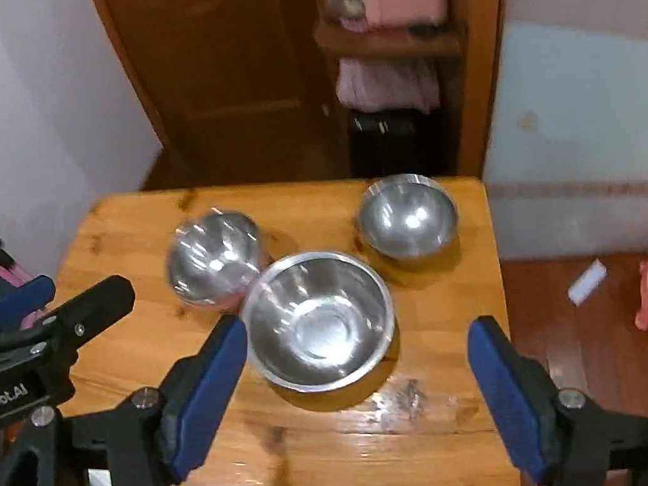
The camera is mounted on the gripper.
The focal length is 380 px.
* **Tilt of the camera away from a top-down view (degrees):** 36 deg
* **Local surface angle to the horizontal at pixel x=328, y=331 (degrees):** 10 deg
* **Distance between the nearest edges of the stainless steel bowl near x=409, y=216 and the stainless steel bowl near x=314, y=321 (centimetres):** 3 centimeters
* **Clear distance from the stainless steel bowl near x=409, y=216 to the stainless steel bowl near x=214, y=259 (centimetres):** 11 centimeters
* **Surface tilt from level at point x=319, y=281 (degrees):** 49 deg
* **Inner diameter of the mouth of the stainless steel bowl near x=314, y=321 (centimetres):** 14 centimeters
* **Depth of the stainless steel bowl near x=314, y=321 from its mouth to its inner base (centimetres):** 5 centimeters
